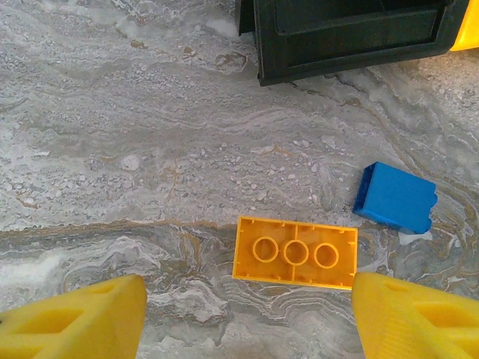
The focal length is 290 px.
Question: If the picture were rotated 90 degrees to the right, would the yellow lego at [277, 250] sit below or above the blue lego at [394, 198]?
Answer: Above.

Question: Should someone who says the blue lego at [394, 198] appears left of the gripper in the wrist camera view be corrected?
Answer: Yes.

